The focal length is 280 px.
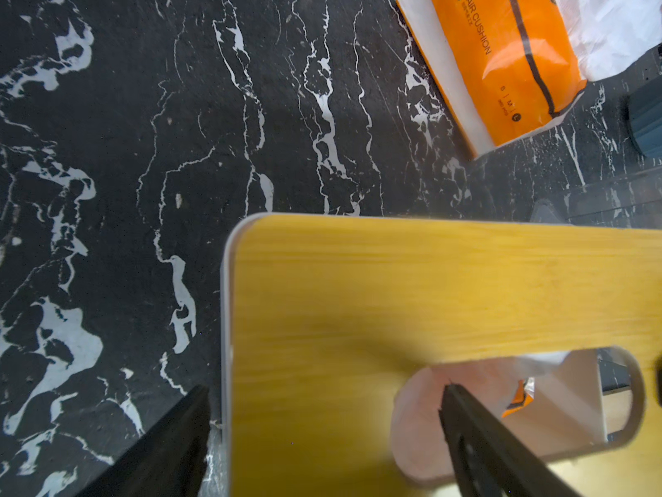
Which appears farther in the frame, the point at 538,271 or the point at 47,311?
the point at 47,311

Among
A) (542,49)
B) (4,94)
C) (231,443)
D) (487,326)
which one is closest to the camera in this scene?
(231,443)

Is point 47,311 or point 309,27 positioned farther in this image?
point 309,27

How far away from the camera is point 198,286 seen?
0.167 m

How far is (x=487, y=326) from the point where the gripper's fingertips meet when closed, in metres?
0.060

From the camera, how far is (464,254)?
9.8 centimetres

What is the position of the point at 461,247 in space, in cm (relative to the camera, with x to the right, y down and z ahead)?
(4.6, 0.0, 9.8)

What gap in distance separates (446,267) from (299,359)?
0.185ft

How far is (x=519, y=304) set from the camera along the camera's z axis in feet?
0.336

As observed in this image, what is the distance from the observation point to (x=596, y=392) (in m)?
0.165

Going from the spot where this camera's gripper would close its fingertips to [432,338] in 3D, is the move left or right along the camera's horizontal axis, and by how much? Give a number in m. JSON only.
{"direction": "right", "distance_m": 0.034}

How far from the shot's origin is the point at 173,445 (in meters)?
0.074

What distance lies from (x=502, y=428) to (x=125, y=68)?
233 millimetres

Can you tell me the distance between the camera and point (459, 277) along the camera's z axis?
3.81 inches

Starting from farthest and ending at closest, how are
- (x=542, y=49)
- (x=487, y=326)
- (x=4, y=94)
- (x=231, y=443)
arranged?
(x=542, y=49), (x=4, y=94), (x=487, y=326), (x=231, y=443)

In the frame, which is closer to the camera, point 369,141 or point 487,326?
point 487,326

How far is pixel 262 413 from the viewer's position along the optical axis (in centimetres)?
7.8

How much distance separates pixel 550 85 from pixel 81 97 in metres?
0.314

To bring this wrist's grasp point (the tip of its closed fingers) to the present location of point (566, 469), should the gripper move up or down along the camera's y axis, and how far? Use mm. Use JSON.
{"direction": "down", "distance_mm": 29}

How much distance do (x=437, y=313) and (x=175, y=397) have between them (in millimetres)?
151

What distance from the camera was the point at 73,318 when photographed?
0.142m

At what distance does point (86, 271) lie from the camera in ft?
0.477

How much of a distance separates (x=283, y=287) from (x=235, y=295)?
0.044ft

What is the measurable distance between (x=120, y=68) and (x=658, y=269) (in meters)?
0.289

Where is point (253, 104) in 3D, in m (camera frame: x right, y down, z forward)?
(-0.053, -0.092, 0.189)

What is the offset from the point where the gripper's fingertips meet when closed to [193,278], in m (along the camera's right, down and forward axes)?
(-0.082, -0.032, 0.070)

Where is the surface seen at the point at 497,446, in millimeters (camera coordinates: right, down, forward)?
(40, 45, 68)
